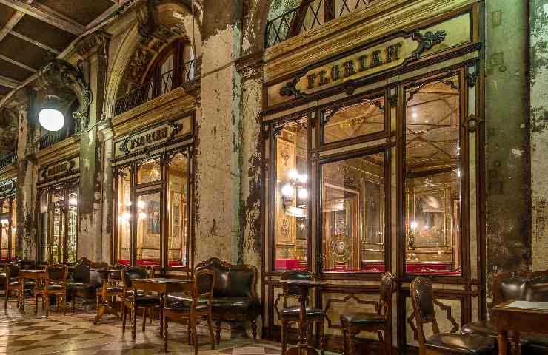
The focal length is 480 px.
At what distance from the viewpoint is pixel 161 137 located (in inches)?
344

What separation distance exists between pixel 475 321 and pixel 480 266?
0.49 m

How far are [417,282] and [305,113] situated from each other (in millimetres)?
3054

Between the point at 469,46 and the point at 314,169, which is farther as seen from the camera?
the point at 314,169

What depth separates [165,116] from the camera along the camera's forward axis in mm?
8633

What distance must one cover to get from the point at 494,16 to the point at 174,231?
6924 mm

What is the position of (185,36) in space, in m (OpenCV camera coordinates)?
(-1.72, -2.74, 9.24)

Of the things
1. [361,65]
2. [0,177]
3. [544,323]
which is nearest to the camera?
[544,323]

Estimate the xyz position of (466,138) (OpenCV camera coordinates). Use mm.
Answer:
(1842, -371, 4539)

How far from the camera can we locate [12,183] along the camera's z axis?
14.6 meters

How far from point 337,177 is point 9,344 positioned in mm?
5433

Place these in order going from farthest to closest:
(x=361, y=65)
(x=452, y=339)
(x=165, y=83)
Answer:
(x=165, y=83)
(x=361, y=65)
(x=452, y=339)

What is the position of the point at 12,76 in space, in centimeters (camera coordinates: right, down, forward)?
(-723, -280, 1316)

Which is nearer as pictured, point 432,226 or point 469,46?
point 469,46

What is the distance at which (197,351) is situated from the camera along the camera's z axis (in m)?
5.29

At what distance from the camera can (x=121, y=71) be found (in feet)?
33.0

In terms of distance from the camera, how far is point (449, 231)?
10.7 metres

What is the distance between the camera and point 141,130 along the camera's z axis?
9266 millimetres

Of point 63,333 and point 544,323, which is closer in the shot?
point 544,323

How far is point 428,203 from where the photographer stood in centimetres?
1095

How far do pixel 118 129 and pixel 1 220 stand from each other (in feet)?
27.1

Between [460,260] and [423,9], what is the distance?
2.63m

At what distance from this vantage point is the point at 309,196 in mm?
6004
